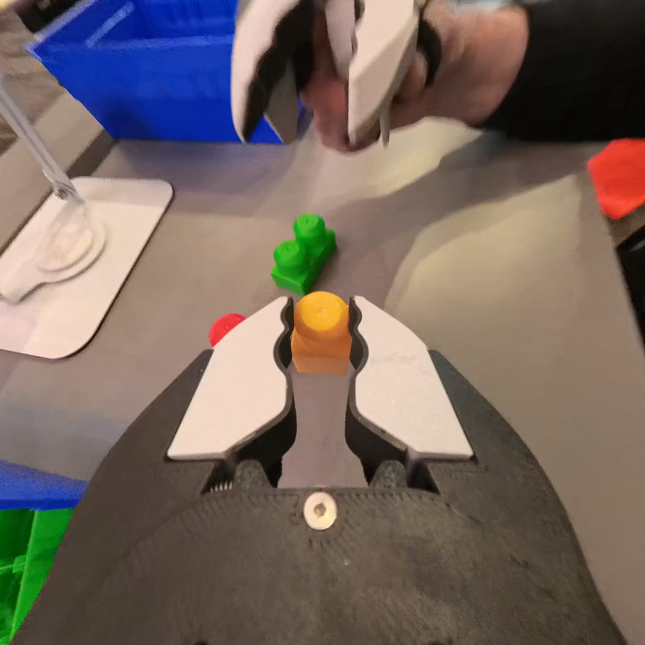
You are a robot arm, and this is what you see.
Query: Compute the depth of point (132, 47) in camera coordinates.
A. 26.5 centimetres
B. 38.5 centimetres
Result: A.
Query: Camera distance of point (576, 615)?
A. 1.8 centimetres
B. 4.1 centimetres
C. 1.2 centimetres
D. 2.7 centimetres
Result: B.
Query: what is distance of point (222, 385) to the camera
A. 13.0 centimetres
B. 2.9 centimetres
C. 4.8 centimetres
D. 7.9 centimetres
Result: D.
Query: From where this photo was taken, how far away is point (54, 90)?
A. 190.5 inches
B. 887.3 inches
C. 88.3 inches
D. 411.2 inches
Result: C.
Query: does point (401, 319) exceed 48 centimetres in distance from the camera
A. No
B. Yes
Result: A.
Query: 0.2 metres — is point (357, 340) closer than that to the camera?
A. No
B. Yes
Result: B.
